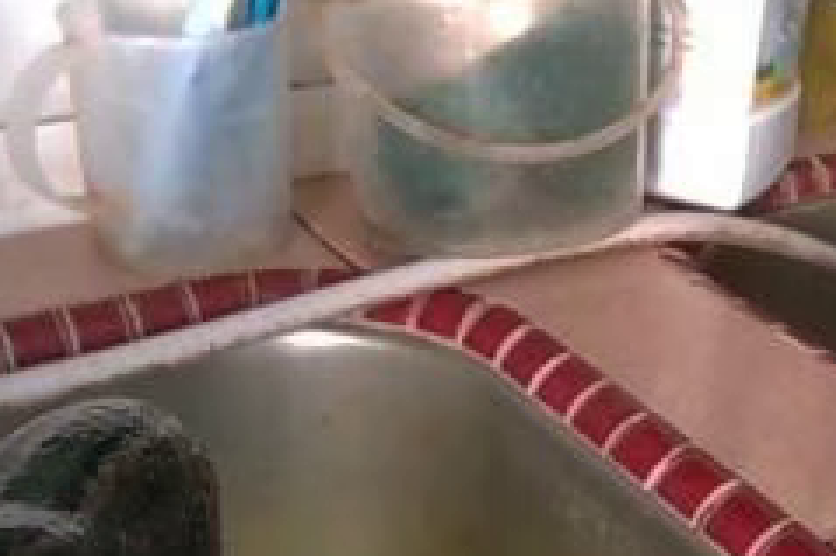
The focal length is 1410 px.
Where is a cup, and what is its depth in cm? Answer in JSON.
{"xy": [183, 113], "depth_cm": 42.8}
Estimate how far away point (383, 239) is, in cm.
46.1
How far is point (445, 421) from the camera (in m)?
0.447
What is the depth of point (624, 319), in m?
0.447
